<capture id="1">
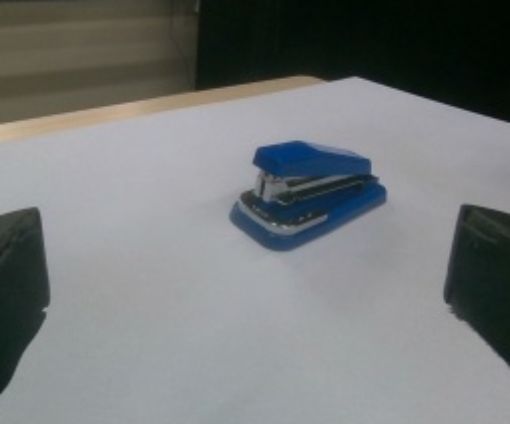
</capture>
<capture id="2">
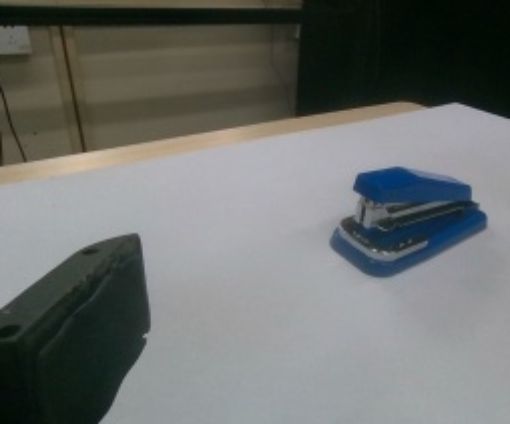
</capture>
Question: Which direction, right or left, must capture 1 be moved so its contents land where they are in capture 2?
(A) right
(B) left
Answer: (A) right

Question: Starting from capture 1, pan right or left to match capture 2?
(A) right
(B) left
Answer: (B) left

